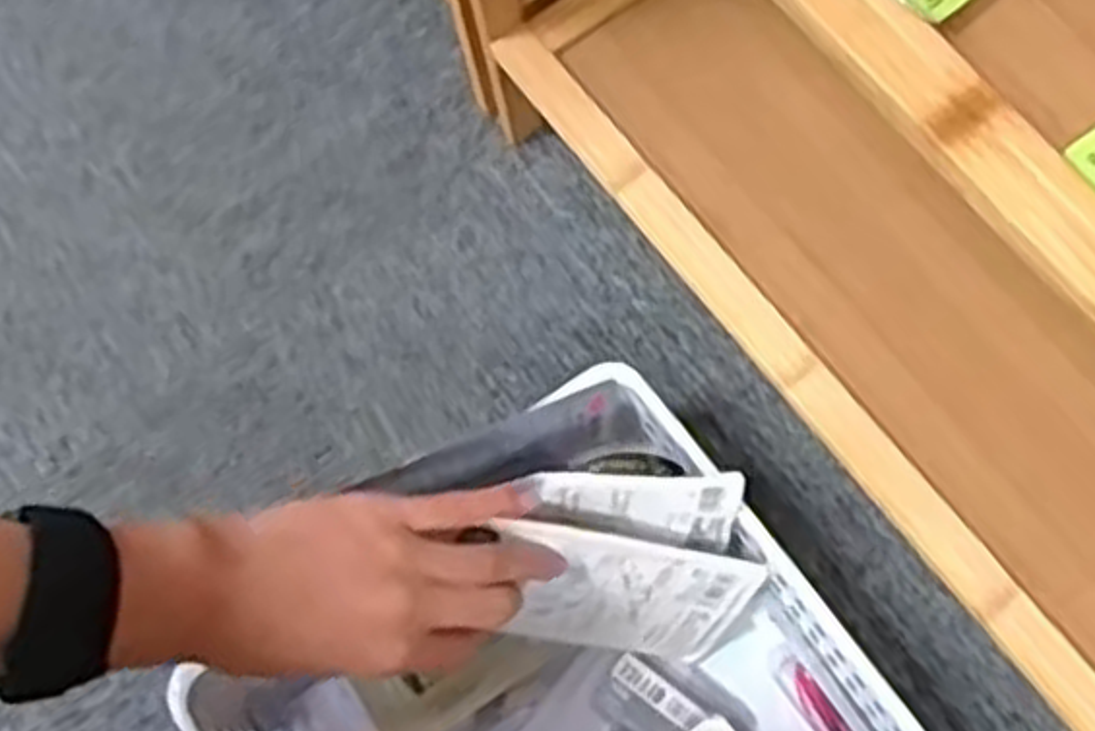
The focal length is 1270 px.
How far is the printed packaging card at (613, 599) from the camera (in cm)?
60.0
